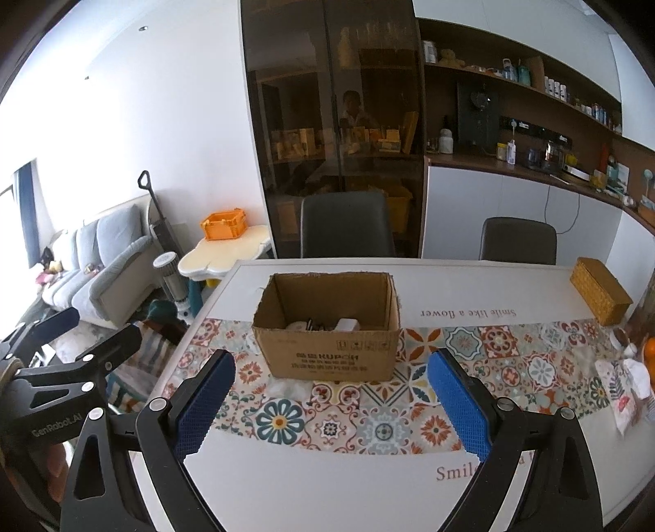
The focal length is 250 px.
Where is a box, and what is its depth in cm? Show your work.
Pixel: (364, 296)
Endpoints: (326, 273), (326, 380)
Span in pixels = 380 - 273 = 107 px
Real span ≈ 20.3 cm
Depth = focal length * real span / span in pixels = 250 * 20.3 / 107 = 47.4 cm
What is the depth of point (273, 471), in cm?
31.5
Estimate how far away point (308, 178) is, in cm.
131.3
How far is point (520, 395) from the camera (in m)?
0.358
